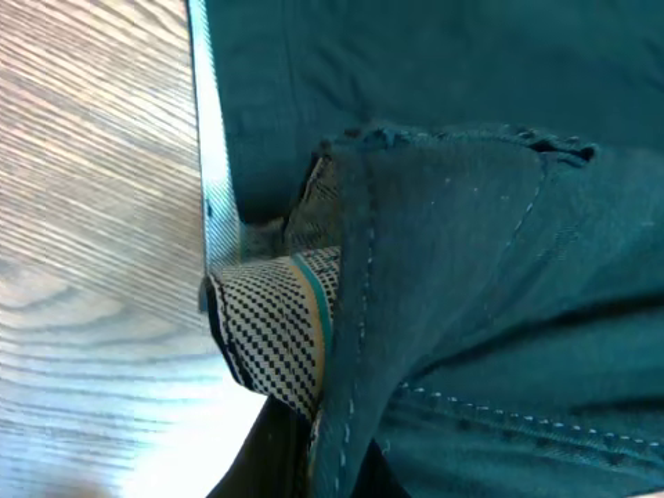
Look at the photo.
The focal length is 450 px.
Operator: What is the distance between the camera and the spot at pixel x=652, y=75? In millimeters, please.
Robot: 307 millimeters.
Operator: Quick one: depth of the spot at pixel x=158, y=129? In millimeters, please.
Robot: 238 millimeters.
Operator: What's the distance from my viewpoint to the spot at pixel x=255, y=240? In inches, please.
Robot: 9.3 inches.
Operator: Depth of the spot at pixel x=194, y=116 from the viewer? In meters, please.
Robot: 0.242 meters.
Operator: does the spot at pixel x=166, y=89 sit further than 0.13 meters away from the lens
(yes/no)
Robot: Yes.
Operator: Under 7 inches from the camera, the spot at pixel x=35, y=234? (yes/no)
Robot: No.
